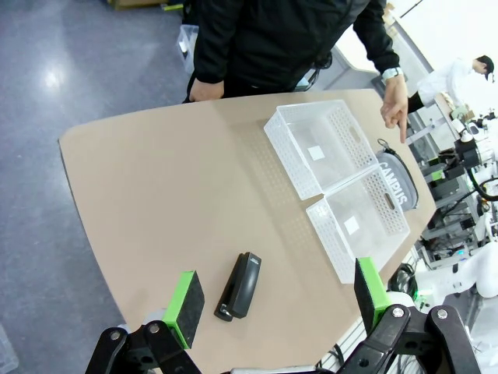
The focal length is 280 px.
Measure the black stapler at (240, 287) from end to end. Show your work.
Actual span ≈ 12.3 cm
Edges: (226, 321), (255, 254)
Apparent span = √((255 - 226)² + (321 - 254)²) = 73 px
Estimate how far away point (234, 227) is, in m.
0.515
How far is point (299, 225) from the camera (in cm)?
59.9
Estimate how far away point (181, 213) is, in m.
0.471
